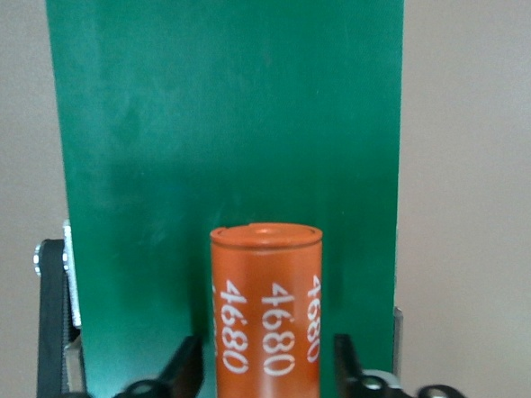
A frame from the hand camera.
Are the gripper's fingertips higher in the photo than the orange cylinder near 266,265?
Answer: no
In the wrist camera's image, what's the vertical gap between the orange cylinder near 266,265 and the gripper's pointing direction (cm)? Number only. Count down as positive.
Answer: -5.2
